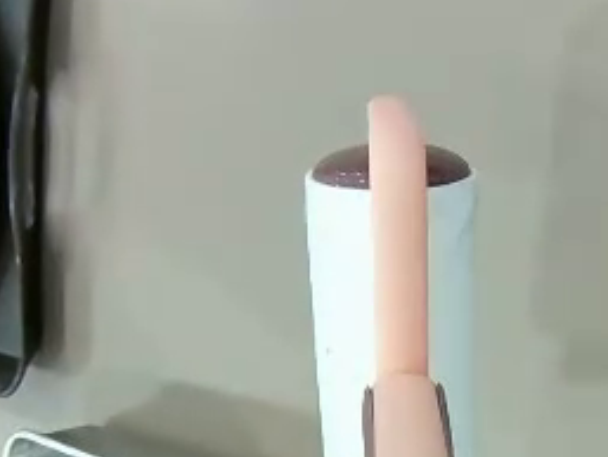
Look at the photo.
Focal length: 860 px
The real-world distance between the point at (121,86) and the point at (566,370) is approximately 0.28 meters.
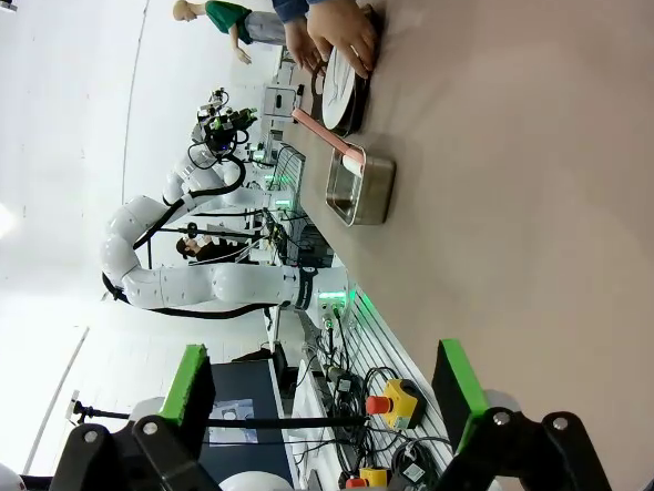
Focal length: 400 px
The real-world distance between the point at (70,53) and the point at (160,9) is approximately 0.98 meters.
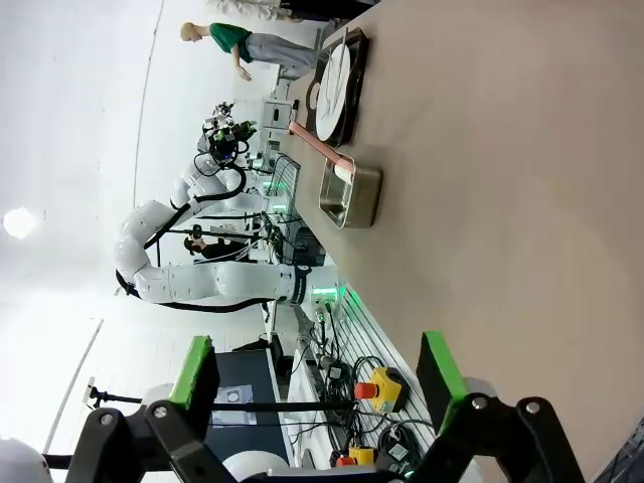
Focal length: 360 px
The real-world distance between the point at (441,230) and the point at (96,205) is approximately 3.97 meters.
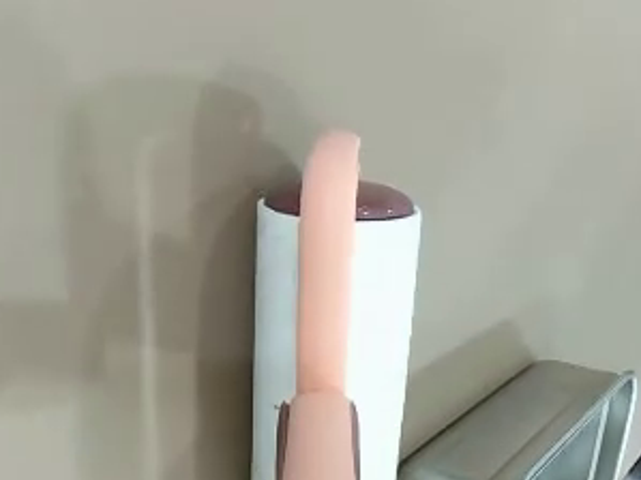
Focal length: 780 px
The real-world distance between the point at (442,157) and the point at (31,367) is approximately 0.18 meters.
